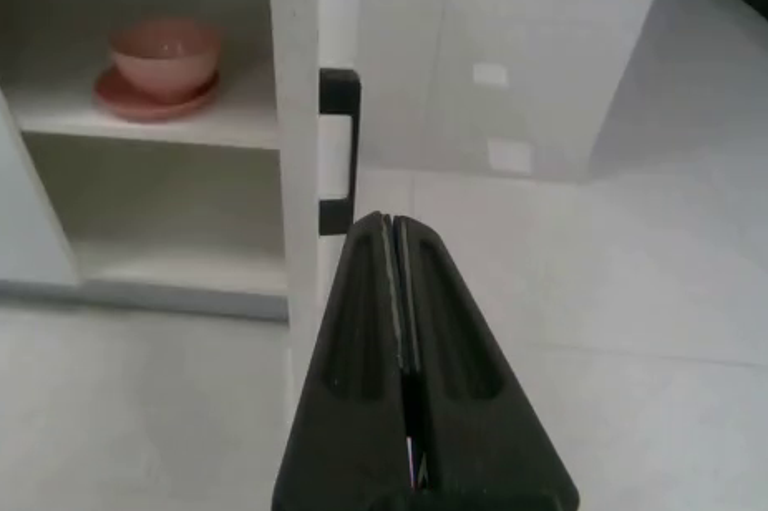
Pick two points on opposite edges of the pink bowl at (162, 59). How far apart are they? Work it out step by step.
True size ≈ 13.5 cm
Edge pixels: (115, 59), (218, 59)
Apparent size = 218 - 115 = 103 px
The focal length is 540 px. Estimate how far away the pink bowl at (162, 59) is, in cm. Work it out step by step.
Depth = focal length · true size / apparent size = 540 · 13.5 / 103 = 70.8 cm
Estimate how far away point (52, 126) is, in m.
0.726
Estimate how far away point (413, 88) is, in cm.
126.3
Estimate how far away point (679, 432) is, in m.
0.880
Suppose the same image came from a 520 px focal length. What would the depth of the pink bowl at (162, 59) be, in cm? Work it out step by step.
Depth = focal length · true size / apparent size = 520 · 13.5 / 103 = 68.2 cm
